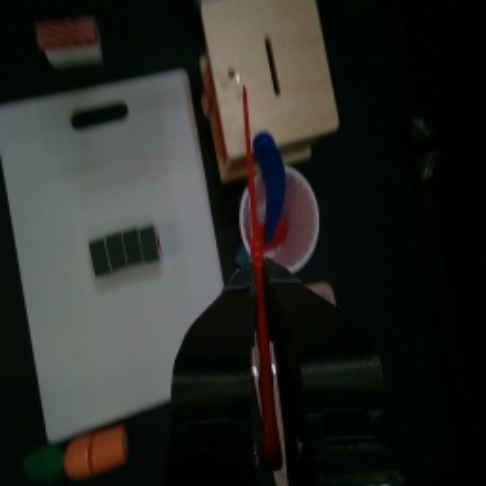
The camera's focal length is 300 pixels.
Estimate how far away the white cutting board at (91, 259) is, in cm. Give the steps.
True size ≈ 27.1 cm
Edge pixels: (22, 271), (213, 239)
Apparent size = √((213 - 22)² + (271 - 239)²) = 194 px
Distance from the camera = focal length · true size / apparent size = 300 · 27.1 / 194 = 41.9 cm
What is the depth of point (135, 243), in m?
0.406
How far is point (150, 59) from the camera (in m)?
0.451
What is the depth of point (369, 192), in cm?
50.8
